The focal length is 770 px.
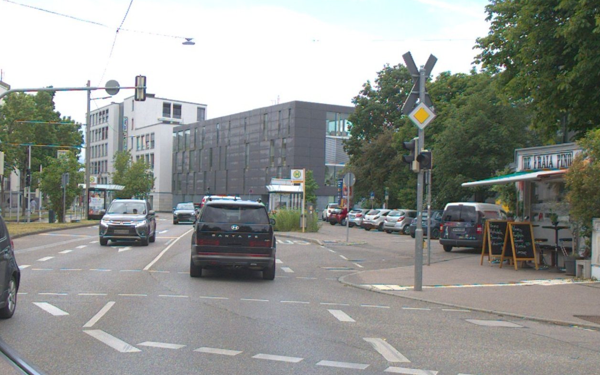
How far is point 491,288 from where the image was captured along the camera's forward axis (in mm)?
16524

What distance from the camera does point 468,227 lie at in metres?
28.9

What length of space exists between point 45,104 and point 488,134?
43.3 meters

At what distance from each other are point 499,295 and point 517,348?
635 cm

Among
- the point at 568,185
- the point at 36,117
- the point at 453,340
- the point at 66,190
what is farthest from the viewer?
the point at 36,117

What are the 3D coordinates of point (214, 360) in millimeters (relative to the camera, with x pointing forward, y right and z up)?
(7826, -874, -1692)

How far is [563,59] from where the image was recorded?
2828 cm

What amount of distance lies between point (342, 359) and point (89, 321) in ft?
12.6

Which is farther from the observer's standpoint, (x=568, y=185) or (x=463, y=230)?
(x=463, y=230)

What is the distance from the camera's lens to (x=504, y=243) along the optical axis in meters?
21.8

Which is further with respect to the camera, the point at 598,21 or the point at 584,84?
the point at 584,84

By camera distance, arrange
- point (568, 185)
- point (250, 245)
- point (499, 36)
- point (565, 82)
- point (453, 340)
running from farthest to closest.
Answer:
point (499, 36), point (565, 82), point (568, 185), point (250, 245), point (453, 340)

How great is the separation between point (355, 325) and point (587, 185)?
9.53 metres

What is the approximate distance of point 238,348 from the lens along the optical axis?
861cm

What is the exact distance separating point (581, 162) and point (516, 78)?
39.5 feet

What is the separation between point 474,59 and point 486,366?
23499 millimetres

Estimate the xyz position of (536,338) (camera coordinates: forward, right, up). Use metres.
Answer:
(10.35, 3.10, -1.89)

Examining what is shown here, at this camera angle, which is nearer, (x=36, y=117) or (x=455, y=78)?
(x=455, y=78)

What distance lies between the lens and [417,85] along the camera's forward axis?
64406 mm

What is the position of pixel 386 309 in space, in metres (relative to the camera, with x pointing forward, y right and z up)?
(13.14, 1.45, -1.96)

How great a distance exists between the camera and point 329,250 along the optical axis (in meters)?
29.1

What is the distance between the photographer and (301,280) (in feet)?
57.9

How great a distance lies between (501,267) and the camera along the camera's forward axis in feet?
69.9
